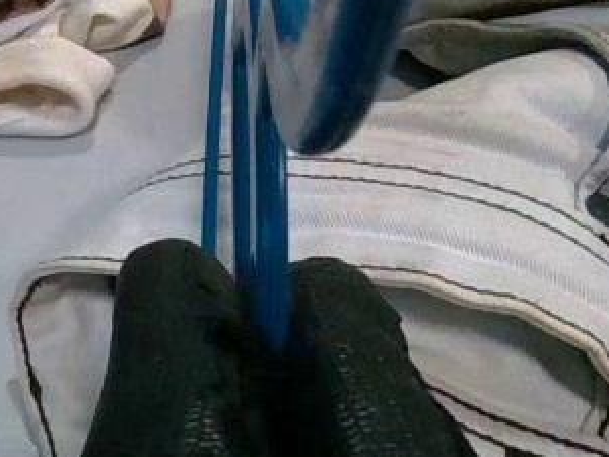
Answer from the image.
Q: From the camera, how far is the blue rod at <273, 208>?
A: 8.4 centimeters
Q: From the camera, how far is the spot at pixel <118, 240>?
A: 17.4 centimeters
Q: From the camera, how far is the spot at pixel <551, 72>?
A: 21.3 centimeters
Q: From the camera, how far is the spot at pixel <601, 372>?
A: 16.9 centimeters
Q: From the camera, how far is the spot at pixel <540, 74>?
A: 21.2 centimeters
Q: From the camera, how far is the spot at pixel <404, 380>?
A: 7.2 centimeters
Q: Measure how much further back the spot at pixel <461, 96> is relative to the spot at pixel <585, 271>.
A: 3.0 centimeters
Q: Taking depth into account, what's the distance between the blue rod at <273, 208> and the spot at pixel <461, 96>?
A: 13.1 centimeters
